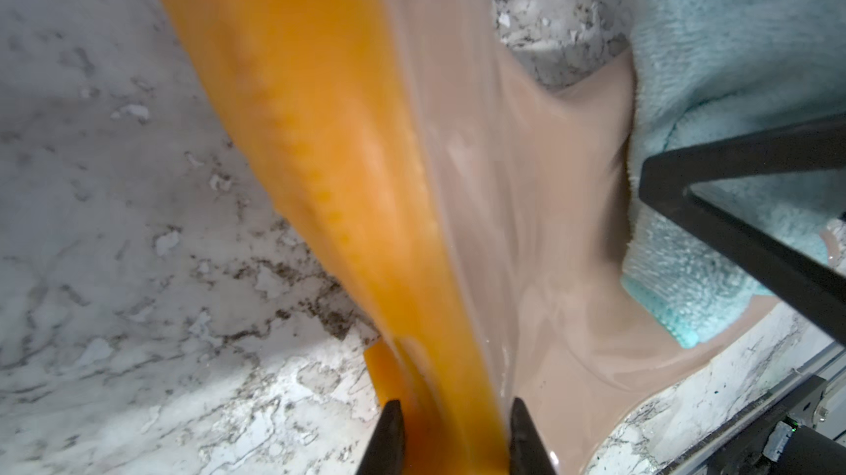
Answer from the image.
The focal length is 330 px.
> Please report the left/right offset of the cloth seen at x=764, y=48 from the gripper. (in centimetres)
Right: 10.2 centimetres
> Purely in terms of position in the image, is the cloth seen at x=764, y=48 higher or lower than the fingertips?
Higher
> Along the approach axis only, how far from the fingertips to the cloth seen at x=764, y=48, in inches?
Approximately 2.2 inches
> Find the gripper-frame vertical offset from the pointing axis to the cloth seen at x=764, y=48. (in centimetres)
Up: 8.8 centimetres
